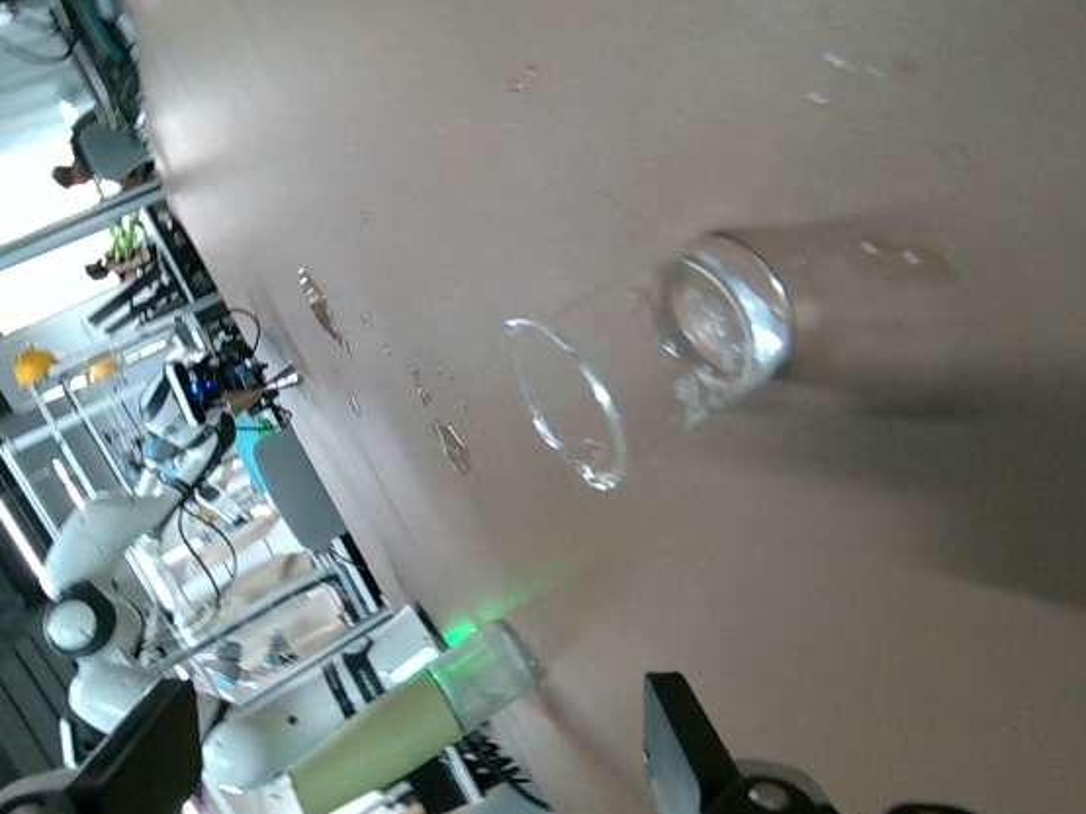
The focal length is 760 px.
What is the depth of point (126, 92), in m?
1.313
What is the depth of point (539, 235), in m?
0.292
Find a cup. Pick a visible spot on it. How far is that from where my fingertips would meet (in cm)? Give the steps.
Where the fingertips would meet: pixel (424, 683), depth ≈ 16.4 cm
Cup: pixel (633, 364), depth ≈ 18.0 cm
Forward = object depth − fingertip depth = 18.0 − 16.4 = 1.6 cm
Right of the fingertips ≈ 4.9 cm
Down from the fingertips ≈ -7.0 cm
Straight-line distance = √(forward² + right² + down²) = √(1.6² + 4.9² + (-7.0)²) = 8.7 cm
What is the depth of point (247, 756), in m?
1.100
